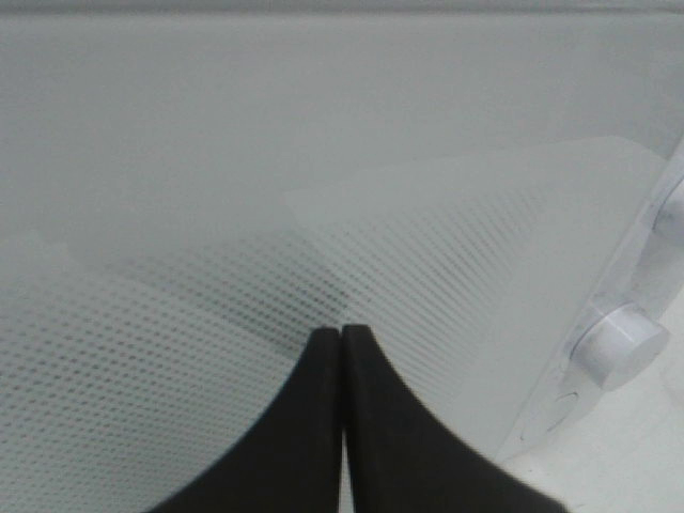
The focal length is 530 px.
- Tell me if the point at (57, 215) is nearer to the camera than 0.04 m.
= No
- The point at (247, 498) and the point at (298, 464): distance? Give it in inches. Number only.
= 0.4
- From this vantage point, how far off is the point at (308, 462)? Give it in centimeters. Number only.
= 6.9
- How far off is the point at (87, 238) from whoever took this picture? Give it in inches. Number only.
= 3.7
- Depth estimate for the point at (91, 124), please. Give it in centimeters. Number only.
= 8.4
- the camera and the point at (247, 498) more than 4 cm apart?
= Yes
